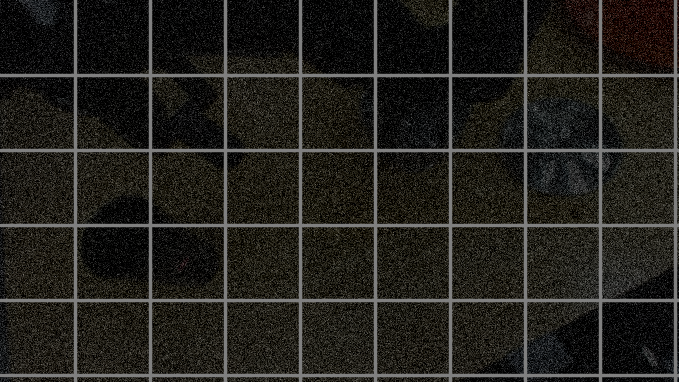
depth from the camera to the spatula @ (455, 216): 40.5 cm
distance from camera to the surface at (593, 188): 39.0 cm
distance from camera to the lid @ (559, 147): 41.3 cm
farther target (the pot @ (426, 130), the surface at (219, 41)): The pot @ (426, 130)
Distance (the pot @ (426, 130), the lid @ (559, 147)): 14.1 cm
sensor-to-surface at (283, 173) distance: 48.7 cm
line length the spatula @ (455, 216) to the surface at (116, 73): 34.5 cm
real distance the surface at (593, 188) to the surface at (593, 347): 23.9 cm
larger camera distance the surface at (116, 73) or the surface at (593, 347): The surface at (593, 347)
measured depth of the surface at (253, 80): 56.6 cm
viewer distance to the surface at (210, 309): 43.3 cm
